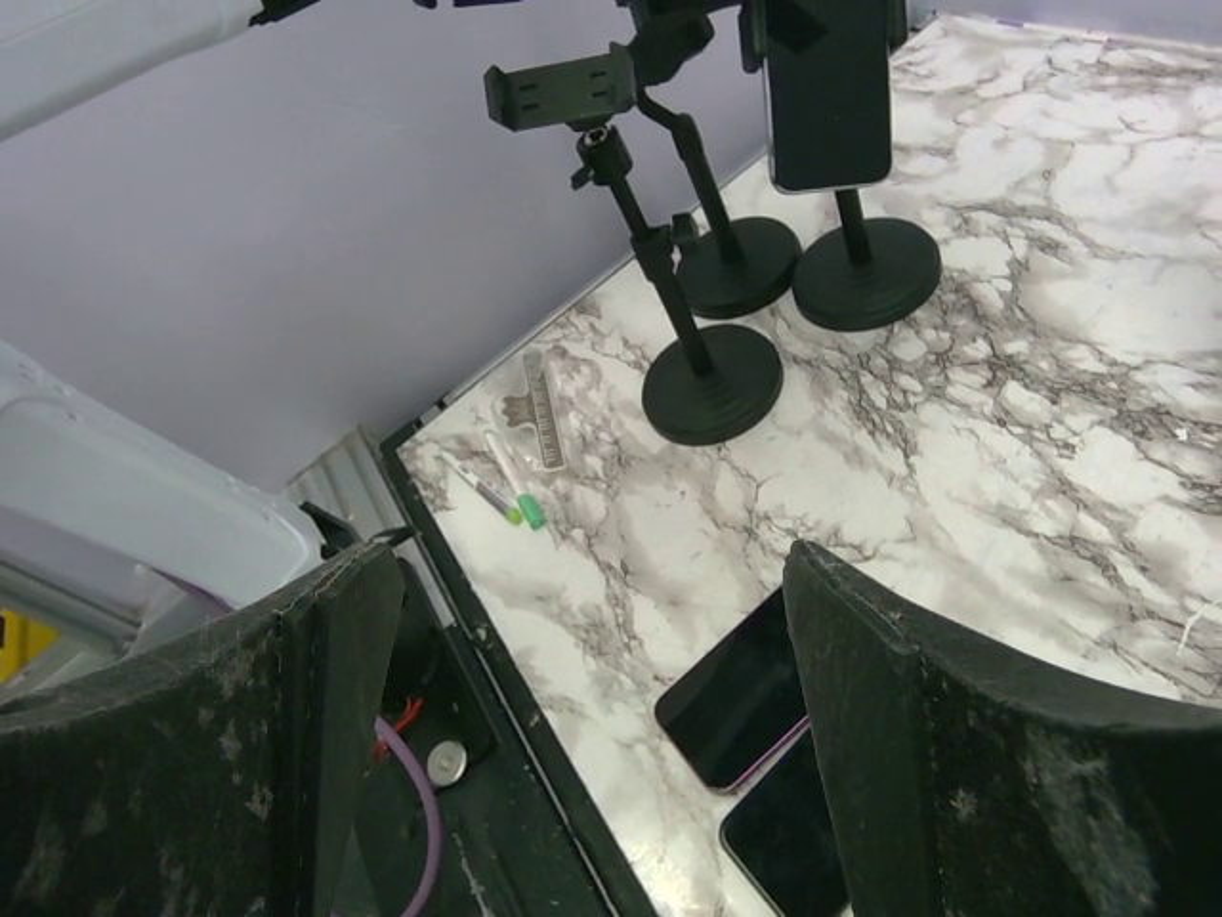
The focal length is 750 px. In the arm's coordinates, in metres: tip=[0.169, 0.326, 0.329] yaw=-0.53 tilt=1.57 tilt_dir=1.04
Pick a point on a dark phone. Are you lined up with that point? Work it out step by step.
Dark phone: pixel (829, 46)
Going straight down, the gripper lands at: (851, 875)
Gap right in the picture ≈ 0.101 m (as if seen from straight overhead; perspective puts the point's pixel left of the landing spot)
Gap up in the picture ≈ 0.359 m
Picture right, in the arm's axes = (cos(yaw), sin(yaw)) = (cos(-0.53), sin(-0.53)) = (0.863, -0.506)
Picture up, in the arm's axes = (-sin(yaw), cos(yaw)) = (0.506, 0.863)
Move = gap right · picture right + gap up · picture up = 0.101 · (0.863, -0.506) + 0.359 · (0.506, 0.863) = (0.269, 0.259) m
Goal = tip + move = (0.169, 0.326) + (0.269, 0.259) = (0.438, 0.585) m
Length of the move = √(0.269² + 0.259²) = 0.373 m
Lined up (within 0.02 m)? 0.373 ≥ 0.02, so no
